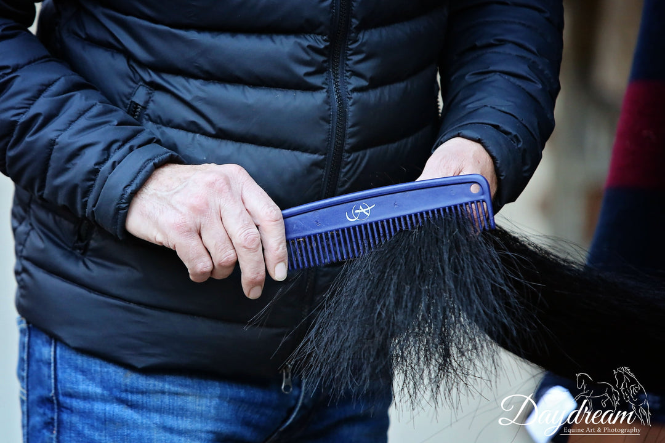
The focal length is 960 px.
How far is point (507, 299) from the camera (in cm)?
78.8
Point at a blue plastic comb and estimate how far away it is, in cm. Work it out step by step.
Location: (380, 218)
Edge pixels: (288, 240), (487, 190)
Size in the image = √((487 - 288)² + (240 - 190)²) = 205 px
Actual size ≈ 16.5 cm
Distance from the camera = focal length · actual size / size in the image = 960 · 16.5 / 205 = 77.3 cm
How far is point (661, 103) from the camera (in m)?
0.90
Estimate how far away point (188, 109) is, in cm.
77.2
